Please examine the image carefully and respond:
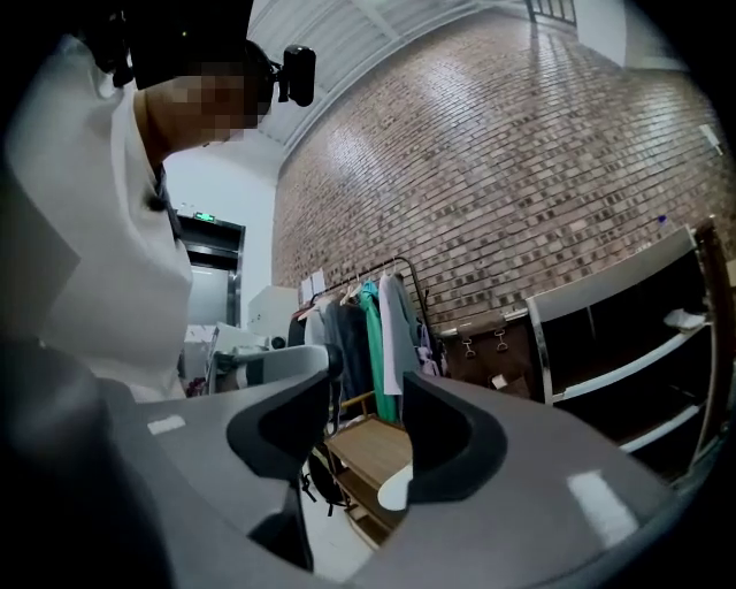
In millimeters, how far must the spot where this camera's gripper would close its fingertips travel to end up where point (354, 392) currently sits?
992

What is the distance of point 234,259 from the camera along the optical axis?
7.321ft

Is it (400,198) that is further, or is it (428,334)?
(400,198)

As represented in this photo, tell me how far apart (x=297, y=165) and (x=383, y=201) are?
2437 mm

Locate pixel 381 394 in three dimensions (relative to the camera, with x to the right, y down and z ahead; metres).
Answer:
(0.059, 0.505, 0.771)

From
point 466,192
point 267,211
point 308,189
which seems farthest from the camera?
point 267,211

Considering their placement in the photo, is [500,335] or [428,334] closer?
[500,335]

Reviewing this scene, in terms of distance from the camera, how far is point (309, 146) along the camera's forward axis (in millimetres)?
2430

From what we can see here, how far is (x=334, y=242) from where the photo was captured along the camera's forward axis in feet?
5.635

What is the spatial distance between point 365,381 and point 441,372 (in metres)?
0.461

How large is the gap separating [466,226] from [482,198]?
0.212 meters

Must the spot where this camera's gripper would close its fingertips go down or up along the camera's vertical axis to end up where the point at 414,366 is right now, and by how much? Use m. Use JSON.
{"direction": "down", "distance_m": 0.250}

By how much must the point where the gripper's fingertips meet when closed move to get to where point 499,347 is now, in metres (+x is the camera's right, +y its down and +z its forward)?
(0.410, 0.125, 0.342)

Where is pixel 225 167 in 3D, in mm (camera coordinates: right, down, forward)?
(-2705, -2324, 2310)

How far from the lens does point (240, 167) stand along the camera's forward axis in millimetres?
2528

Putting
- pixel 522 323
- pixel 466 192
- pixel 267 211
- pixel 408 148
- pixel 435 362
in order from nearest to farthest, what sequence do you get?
pixel 522 323
pixel 435 362
pixel 466 192
pixel 408 148
pixel 267 211

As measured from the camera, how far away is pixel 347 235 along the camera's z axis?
5.256 feet

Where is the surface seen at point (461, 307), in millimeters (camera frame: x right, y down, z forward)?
(547, 104, 953)

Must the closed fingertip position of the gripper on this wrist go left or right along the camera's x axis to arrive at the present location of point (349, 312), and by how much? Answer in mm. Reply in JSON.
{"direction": "left", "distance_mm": 118}

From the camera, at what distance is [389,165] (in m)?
1.361

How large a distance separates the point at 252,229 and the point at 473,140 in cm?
315.2

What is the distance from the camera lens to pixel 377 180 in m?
1.433

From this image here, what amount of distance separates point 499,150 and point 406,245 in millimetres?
952

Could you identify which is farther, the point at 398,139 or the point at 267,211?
the point at 267,211

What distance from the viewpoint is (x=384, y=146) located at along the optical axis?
1.410 metres

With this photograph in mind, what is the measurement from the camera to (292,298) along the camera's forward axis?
6.549 ft

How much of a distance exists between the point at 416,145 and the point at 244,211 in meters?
2.844
